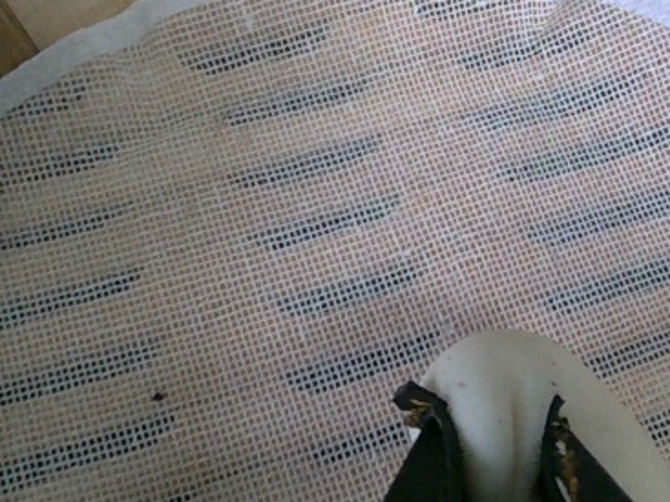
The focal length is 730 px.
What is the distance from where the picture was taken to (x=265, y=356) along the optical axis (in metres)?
0.132

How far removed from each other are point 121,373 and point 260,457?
2.8 centimetres

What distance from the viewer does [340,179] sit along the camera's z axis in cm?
14.4

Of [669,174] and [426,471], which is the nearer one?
[426,471]

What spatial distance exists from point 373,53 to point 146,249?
0.059 metres

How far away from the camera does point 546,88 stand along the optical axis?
5.86 inches

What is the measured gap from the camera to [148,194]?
5.57 inches

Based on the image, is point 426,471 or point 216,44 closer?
point 426,471

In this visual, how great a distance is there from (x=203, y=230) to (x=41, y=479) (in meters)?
0.050

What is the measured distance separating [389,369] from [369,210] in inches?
1.23

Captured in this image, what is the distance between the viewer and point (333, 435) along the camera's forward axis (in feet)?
0.416

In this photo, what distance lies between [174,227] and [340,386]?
43 millimetres

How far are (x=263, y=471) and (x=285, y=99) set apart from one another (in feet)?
0.234

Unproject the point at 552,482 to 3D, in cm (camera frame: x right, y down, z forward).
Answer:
(2.3, 2.5, 7.6)

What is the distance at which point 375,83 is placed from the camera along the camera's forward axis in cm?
14.9

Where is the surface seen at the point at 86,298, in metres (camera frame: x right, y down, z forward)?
(-0.044, 0.009, 0.135)

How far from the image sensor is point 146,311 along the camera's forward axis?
0.134m

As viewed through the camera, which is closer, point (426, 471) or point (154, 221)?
point (426, 471)

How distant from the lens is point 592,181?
0.472ft

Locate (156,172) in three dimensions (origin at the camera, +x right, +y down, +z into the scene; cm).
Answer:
(-3.3, -1.5, 14.3)

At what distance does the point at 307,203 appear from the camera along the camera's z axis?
14.2 centimetres
